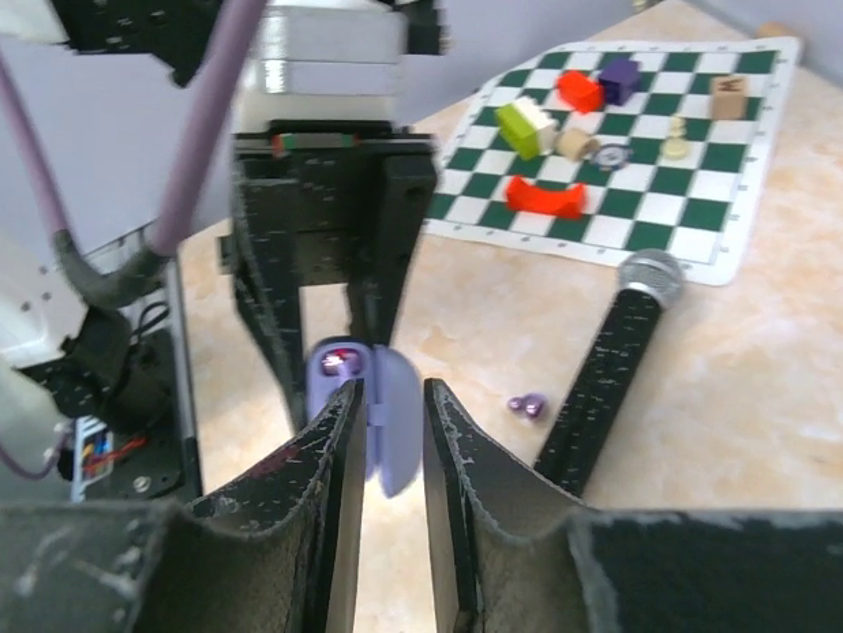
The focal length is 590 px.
**Question:** find the forward offset of the microphone from the fingertips along the gripper's pointing direction
(Unit: centimeters)
**Answer:** 22.1 cm in the pointing direction.

**Question:** My fingers vs the microphone: how far apart, left to right? (Unit: centimeters)
**Answer:** Best guess: 18.8 cm to the right.

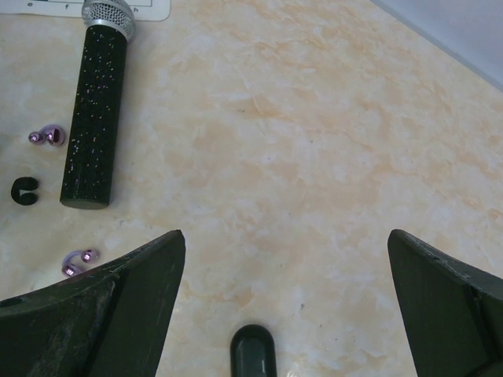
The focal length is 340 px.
**Question:** find the forward offset of the microphone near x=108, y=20 from the fingertips along the gripper's pointing direction
(Unit: centimeters)
**Answer:** 27.6 cm in the pointing direction.

**Question:** My fingers vs the microphone: how far apart, left to right? (Unit: centimeters)
**Answer:** Best guess: 18.7 cm to the left.

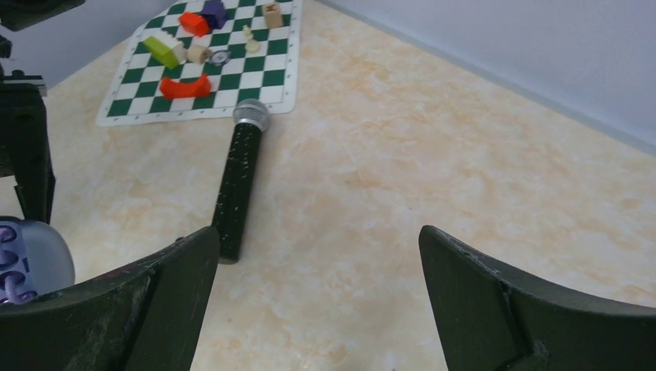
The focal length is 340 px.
**Question:** find the forward offset of the black microphone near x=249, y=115 from the fingertips along the gripper's pointing direction
(Unit: centimeters)
**Answer:** 28.8 cm in the pointing direction.

**Question:** My fingers vs the black microphone: how far apart, left to right? (Unit: centimeters)
**Answer:** Best guess: 10.2 cm to the left.

